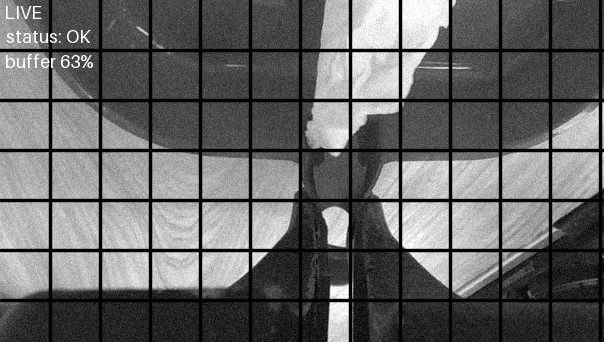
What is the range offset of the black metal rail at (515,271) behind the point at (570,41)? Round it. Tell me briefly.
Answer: By about 15 centimeters.
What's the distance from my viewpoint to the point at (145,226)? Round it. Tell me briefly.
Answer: I'd say 19 centimeters.
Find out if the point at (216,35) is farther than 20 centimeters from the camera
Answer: no
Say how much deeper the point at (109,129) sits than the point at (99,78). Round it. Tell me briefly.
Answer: Roughly 4 centimeters farther from the camera.
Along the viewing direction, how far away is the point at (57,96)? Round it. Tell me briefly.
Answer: The depth is 13 centimeters.
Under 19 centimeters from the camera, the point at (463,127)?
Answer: yes
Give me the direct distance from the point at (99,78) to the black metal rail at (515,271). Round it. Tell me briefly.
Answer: The distance is about 24 centimeters.
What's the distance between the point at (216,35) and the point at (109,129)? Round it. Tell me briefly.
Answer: About 5 centimeters apart.
